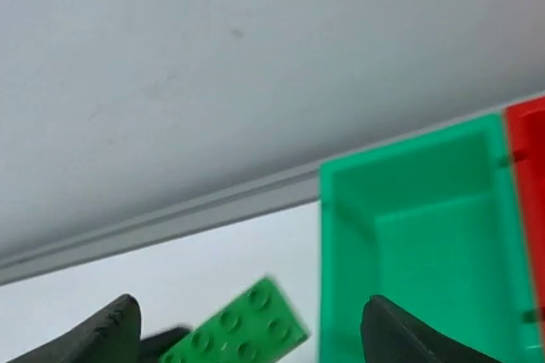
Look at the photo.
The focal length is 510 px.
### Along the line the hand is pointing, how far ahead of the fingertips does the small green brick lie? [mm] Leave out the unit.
27

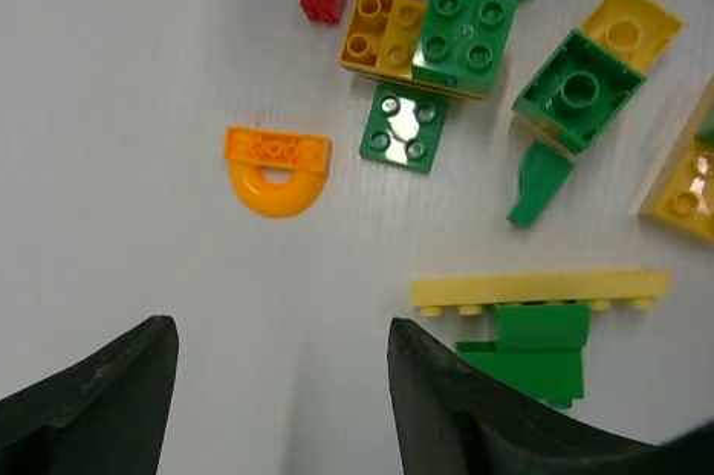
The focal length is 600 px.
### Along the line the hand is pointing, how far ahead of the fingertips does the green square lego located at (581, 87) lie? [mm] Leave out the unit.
108

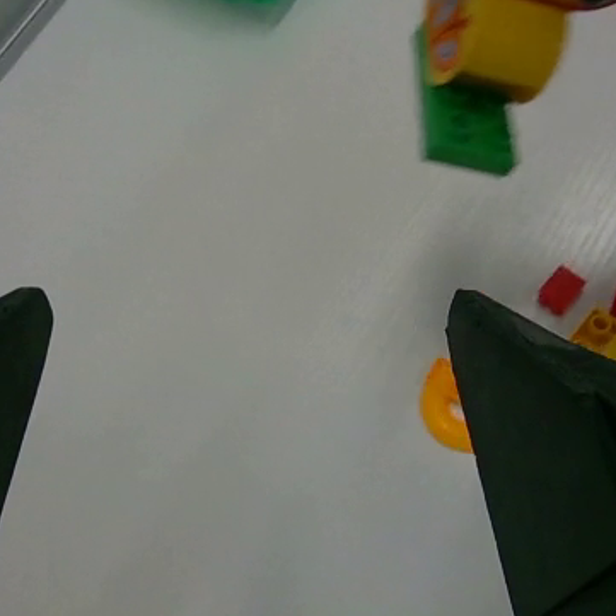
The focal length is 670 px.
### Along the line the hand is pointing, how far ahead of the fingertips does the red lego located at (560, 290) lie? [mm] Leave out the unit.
114

